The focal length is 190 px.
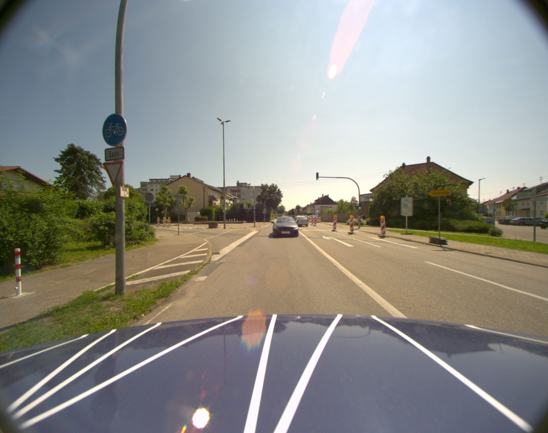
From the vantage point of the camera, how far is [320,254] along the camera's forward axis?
8.18m

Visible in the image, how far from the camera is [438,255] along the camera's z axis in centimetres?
838

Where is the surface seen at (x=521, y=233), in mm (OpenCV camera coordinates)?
(27218, 1609, 21238)

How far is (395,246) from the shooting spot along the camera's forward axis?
10.3 m

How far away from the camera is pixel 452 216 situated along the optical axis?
901 inches

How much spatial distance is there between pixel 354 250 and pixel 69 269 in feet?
35.3

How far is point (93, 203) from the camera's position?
1693cm

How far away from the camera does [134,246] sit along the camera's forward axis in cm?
1027

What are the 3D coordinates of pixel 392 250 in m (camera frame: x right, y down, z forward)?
(5.68, 1.53, 9.30)

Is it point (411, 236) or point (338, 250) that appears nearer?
point (338, 250)

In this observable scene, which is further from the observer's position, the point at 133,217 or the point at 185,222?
the point at 185,222

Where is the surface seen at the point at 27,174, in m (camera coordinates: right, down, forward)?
(-30.46, -5.37, 23.68)

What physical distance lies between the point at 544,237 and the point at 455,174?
17.2 m

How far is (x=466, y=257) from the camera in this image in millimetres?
7857

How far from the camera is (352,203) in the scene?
55.3 m

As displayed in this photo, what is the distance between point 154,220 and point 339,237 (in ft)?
156

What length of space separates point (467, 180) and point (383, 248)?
105 ft

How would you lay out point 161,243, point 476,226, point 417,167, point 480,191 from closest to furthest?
point 161,243, point 476,226, point 480,191, point 417,167

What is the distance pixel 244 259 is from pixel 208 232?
13.2 metres

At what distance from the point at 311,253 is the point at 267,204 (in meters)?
41.6

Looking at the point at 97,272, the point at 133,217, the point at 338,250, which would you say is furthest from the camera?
the point at 133,217

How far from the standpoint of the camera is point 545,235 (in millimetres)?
19081

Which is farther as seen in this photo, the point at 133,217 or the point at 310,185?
the point at 310,185
